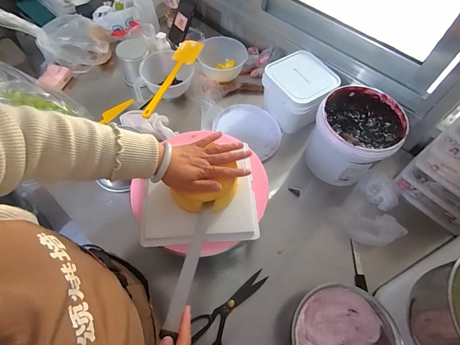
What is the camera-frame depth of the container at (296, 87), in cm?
83.0
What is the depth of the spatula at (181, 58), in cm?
81.3
